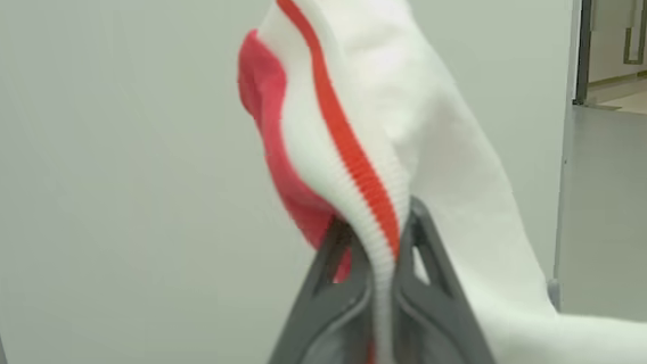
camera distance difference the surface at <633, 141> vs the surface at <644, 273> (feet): 5.1
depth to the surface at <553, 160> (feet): 3.4
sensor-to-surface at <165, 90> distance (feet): 2.0
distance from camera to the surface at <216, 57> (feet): 2.0
